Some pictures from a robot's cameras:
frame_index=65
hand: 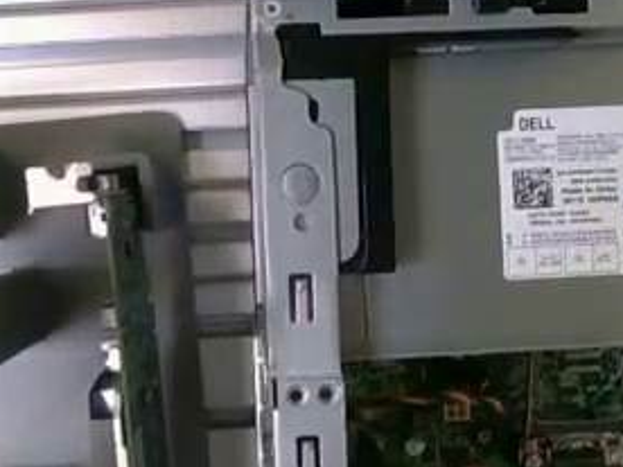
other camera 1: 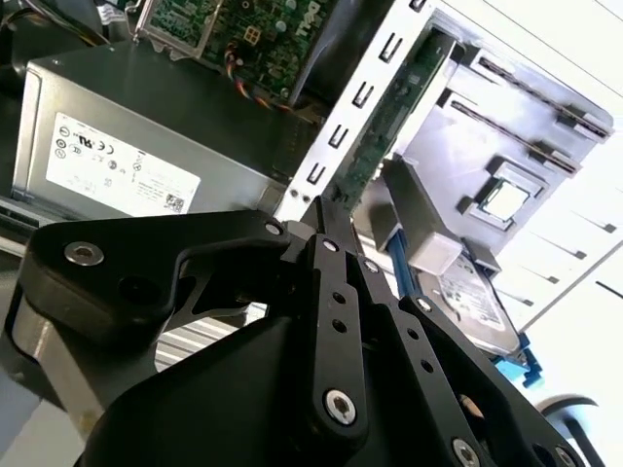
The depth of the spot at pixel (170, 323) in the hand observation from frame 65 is 37 centimetres.
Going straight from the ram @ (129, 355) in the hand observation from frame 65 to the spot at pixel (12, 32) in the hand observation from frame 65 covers 16 centimetres.
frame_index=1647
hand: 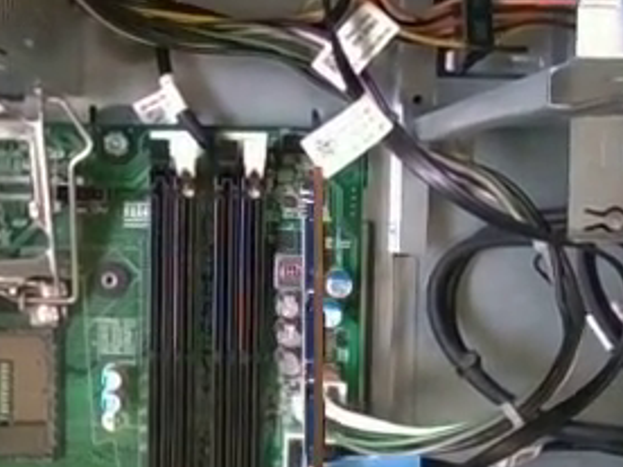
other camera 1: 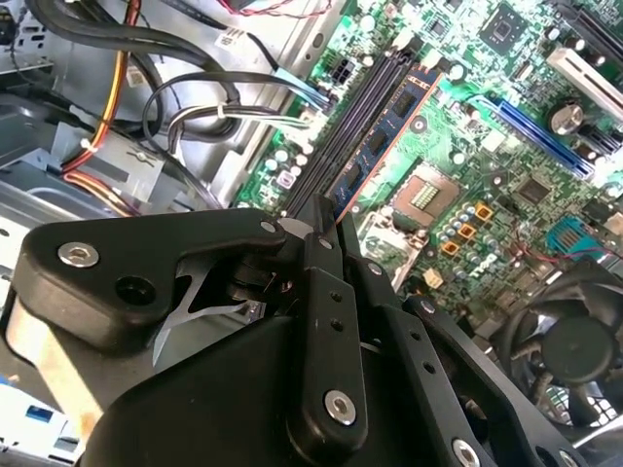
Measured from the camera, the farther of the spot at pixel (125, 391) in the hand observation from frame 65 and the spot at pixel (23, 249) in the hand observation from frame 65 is the spot at pixel (23, 249) in the hand observation from frame 65.
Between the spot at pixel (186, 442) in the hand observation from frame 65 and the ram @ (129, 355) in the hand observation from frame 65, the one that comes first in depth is the ram @ (129, 355) in the hand observation from frame 65.
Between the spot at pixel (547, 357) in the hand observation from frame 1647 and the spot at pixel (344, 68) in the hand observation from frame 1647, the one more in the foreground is the spot at pixel (344, 68) in the hand observation from frame 1647.
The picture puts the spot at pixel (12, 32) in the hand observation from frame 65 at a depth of 37 centimetres.
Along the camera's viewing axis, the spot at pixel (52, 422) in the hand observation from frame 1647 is 28 centimetres out.
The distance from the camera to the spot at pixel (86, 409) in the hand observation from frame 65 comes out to 37 centimetres.
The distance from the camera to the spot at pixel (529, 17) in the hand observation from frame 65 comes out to 22 centimetres.
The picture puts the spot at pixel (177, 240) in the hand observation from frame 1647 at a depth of 28 centimetres.
